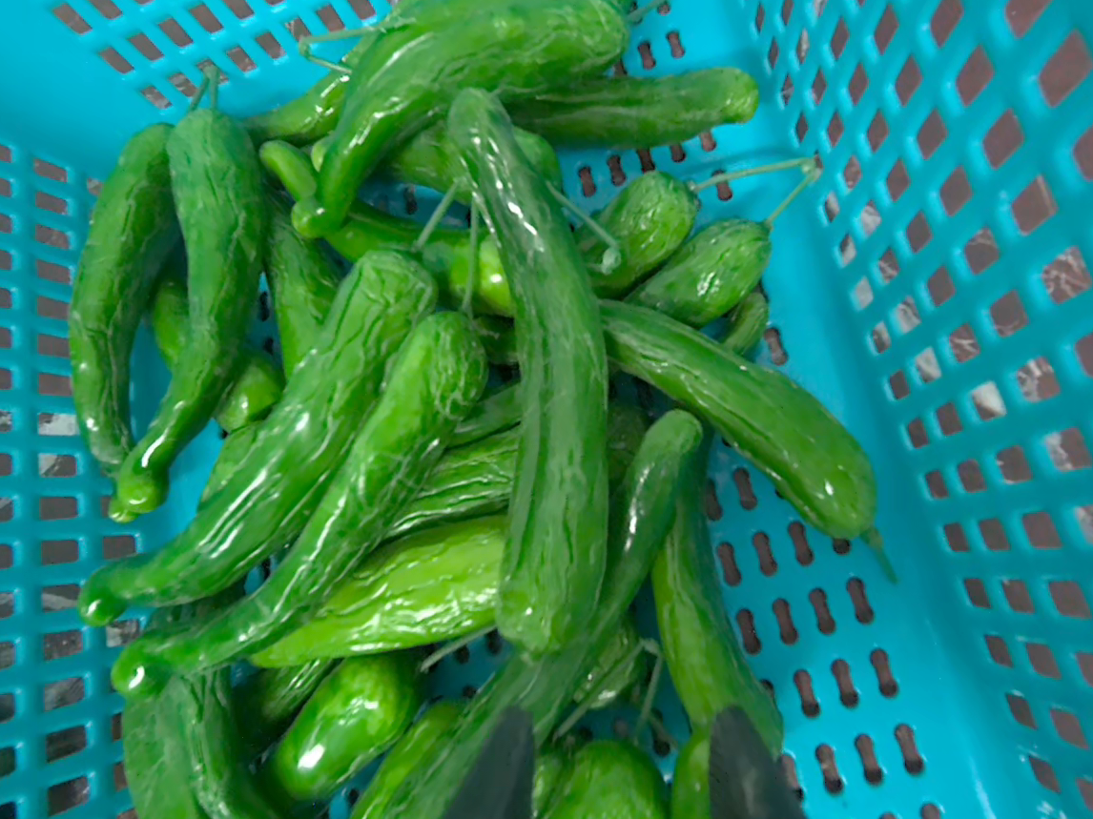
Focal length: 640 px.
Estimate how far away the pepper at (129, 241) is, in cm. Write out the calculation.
Real size ≈ 9.3 cm
Opposite edges: (85, 442), (155, 125)
Size in pixels = √((155 − 85)² + (442 − 125)²) = 325 px
Depth = focal length × real size / size in pixels = 640 × 9.3 / 325 = 18.3 cm
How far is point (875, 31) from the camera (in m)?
0.138
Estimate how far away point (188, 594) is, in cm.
15.6
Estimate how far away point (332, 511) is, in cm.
15.0
